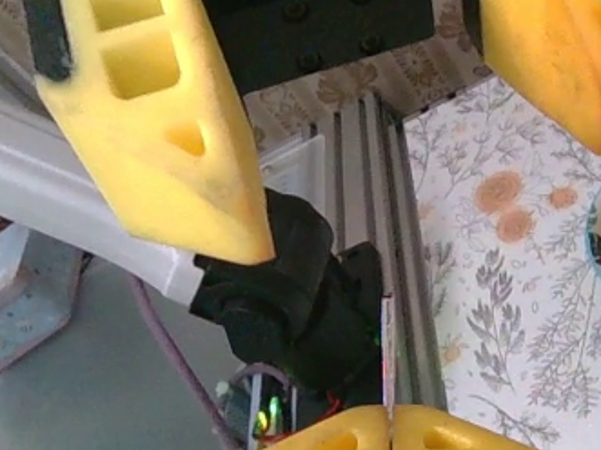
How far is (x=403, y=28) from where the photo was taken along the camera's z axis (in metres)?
0.17

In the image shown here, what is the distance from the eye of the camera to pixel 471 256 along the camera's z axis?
0.50 meters

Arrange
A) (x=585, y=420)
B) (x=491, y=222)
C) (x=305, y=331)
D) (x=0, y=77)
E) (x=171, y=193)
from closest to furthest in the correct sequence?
(x=171, y=193)
(x=585, y=420)
(x=305, y=331)
(x=491, y=222)
(x=0, y=77)

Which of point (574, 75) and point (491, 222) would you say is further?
point (491, 222)

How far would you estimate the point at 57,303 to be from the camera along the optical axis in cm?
77.3

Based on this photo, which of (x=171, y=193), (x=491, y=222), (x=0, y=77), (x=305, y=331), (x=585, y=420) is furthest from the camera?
(x=0, y=77)

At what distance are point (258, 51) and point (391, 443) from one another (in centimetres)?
11.1

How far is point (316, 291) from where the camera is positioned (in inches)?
16.89

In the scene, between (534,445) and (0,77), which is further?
(0,77)

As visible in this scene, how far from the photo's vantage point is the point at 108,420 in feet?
2.11

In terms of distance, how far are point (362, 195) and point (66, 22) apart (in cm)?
52.6

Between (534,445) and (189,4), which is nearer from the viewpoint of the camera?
(189,4)

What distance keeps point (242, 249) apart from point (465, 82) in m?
0.65

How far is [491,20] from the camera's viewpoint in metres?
0.14

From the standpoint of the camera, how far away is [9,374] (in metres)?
0.80

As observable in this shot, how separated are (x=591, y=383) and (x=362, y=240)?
24.1 cm

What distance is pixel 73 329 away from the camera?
785 mm

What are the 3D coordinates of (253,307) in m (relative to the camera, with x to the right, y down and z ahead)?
(-0.025, 0.046, 0.407)

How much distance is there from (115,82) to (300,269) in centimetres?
31.6

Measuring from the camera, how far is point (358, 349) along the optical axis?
476 mm

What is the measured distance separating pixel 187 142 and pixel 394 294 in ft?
1.43

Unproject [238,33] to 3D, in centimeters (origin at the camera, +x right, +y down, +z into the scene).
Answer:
(-1.4, -4.4, 16.2)

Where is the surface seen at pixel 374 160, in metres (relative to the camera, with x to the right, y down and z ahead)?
(0.069, -0.059, 0.649)
